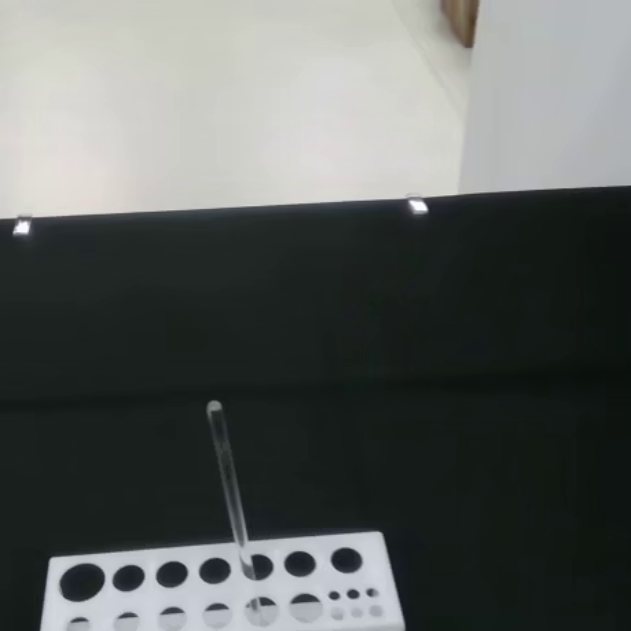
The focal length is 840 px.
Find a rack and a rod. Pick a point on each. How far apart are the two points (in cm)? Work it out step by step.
Rack: pixel (228, 595), depth ~ 54.5 cm
Rod: pixel (228, 487), depth ~ 49.6 cm
Gap in the image plane ~ 7.9 cm
Depth gap = 54.5 - 49.6 = 4.9 cm
Straight-line distance = sqrt(gap in the image plane**2 + depth gap**2) = sqrt(7.9**2 + 4.9**2) = 9.3 cm
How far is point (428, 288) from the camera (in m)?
0.941
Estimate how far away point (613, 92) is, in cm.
121.0
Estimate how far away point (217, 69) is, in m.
3.104
